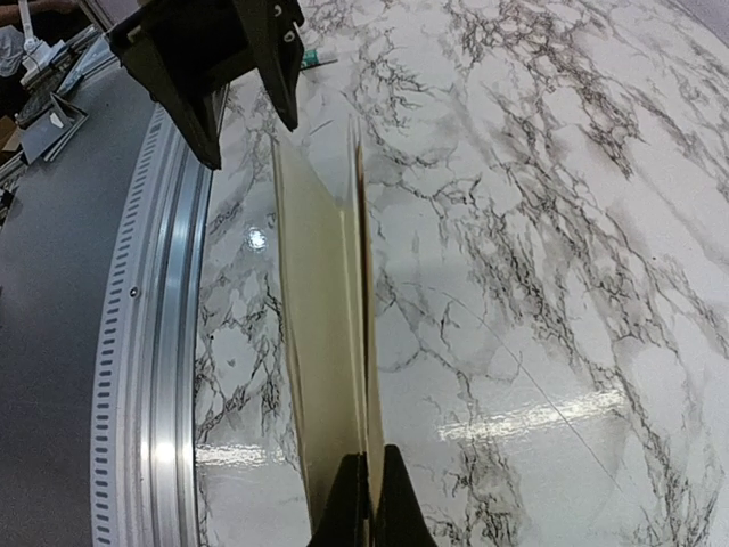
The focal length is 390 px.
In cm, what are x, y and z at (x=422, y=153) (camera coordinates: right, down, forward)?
(5.9, -10.3, 33.2)

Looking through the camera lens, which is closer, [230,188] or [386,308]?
[386,308]

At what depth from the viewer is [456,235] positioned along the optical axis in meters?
0.290

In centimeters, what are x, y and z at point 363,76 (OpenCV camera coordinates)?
(1.0, -21.5, 40.1)

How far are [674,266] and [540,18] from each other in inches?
14.00

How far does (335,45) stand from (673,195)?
0.418 m

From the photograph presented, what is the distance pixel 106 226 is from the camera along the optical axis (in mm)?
408

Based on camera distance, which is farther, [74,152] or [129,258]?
[74,152]

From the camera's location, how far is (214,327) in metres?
0.304

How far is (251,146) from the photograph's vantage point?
391 mm

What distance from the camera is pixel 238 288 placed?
31.5 centimetres

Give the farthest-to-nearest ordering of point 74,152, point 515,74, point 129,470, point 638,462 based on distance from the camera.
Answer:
point 74,152 > point 515,74 > point 129,470 > point 638,462

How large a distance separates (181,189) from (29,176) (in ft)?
1.546

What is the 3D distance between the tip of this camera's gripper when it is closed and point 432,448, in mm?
155

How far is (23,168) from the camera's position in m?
0.577

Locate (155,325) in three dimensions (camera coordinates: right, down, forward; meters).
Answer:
(-0.181, 0.049, 0.323)

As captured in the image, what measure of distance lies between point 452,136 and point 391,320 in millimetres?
178

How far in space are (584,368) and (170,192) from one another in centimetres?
42.4

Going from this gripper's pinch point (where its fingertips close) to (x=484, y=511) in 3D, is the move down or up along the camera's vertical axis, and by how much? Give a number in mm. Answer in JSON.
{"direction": "down", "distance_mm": 95}

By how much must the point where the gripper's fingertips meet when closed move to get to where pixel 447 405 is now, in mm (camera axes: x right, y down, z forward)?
(58, 34, 145)

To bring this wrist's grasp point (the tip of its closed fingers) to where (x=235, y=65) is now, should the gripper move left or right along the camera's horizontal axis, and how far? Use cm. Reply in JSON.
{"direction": "left", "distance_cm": 7.1}

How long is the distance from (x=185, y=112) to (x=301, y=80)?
310 mm

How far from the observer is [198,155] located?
16.5 centimetres

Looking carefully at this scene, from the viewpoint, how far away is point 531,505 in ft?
0.644

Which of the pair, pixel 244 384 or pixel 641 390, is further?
pixel 244 384

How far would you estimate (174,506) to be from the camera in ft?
0.806

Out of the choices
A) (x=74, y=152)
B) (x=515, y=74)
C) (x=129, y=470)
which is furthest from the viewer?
(x=74, y=152)
